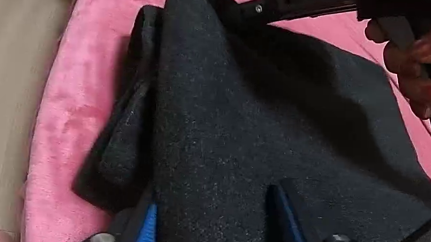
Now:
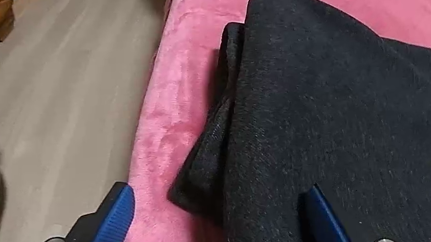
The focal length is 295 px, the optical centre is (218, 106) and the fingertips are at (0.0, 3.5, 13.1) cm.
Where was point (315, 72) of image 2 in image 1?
[237, 65]
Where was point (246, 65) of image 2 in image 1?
[167, 49]
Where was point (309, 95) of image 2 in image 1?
[232, 88]
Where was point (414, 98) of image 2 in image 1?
[327, 96]
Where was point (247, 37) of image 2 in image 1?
[167, 21]
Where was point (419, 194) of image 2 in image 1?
[345, 191]
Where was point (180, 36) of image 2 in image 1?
[90, 17]
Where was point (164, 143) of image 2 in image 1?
[68, 128]
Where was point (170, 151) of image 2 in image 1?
[75, 137]
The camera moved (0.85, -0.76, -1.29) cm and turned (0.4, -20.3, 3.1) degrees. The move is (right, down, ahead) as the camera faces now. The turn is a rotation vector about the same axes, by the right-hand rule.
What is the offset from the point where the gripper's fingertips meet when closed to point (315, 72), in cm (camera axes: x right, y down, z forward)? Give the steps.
Same point in image 1: (237, 65)
Lens distortion: too large to triangulate
Estimated depth ~ 18.2 cm
Right of the camera ~ 6.2 cm
Down from the camera ~ -2.2 cm
From the fingertips = (right, down, depth) - fingertips = (6.2, -2.2, 18.2) - (0.0, 3.5, 13.1) = (6.2, -5.7, 5.1) cm
Between the fingers? no
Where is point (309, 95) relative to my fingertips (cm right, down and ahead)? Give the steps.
Same point in image 1: (232, 88)
Lens distortion: too large to triangulate
Estimated depth ~ 17.0 cm
Right of the camera ~ 5.4 cm
Down from the camera ~ -0.6 cm
From the fingertips = (right, down, depth) - fingertips = (5.4, -0.6, 17.0) - (0.0, 3.5, 13.1) = (5.4, -4.1, 3.9) cm
Between the fingers? no
